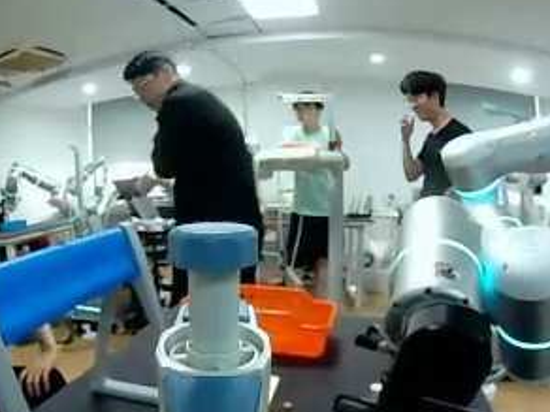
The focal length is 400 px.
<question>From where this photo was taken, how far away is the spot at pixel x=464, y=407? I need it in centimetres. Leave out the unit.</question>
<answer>24.6</answer>
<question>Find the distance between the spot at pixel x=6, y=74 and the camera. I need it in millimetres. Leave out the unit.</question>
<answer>3700</answer>
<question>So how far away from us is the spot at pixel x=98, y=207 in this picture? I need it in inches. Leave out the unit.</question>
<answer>126.7</answer>
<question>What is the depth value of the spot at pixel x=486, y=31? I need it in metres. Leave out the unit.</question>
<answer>3.251</answer>
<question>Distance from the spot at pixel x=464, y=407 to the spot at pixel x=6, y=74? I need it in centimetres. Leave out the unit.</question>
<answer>498.7</answer>
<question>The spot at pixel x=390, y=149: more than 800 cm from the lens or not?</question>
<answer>no</answer>
